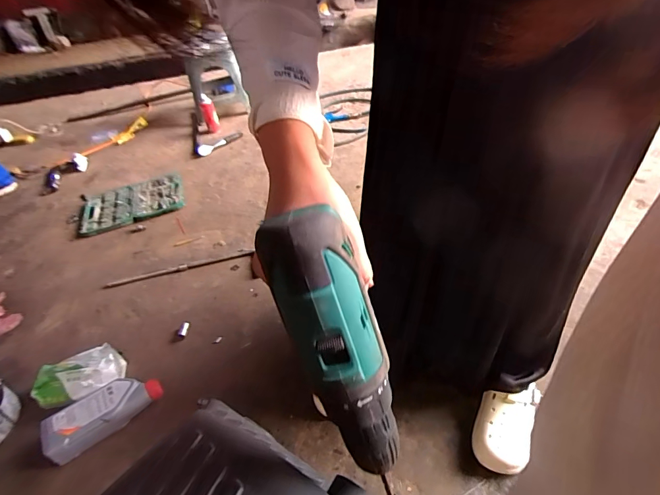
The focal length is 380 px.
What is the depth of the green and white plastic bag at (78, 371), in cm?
91.2
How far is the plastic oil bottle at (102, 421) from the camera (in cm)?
85.7
